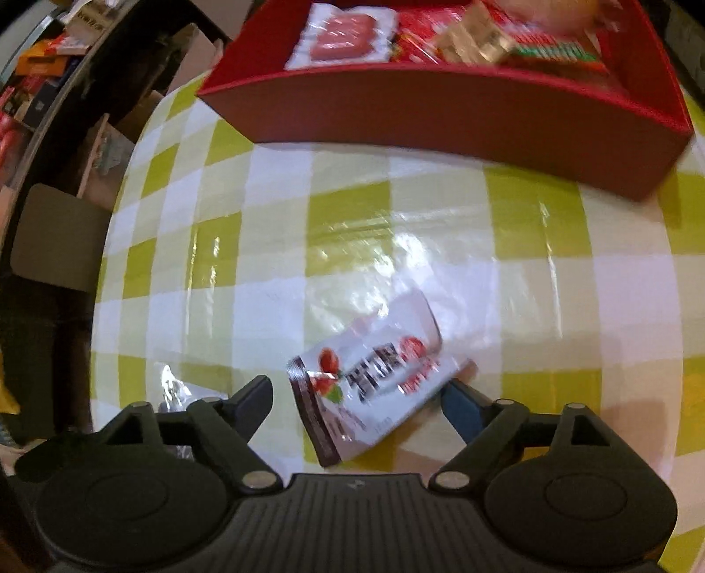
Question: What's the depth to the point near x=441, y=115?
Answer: Approx. 138 mm.

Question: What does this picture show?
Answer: A black gripper is positioned around a small white packet with red pictures on it, on a checked tablecloth in front of a red box of wrapped items.

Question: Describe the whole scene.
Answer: A black two-fingered gripper reaches over a table with a shiny yellow-green and white checked cover, where a small printed packet lies between its fingers. Behind the packet is a dark red open box holding several wrapped items. Dark shelving or boxes with assorted things can be seen beyond the table on the left.

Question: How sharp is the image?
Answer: Somewhat soft, with blurry print

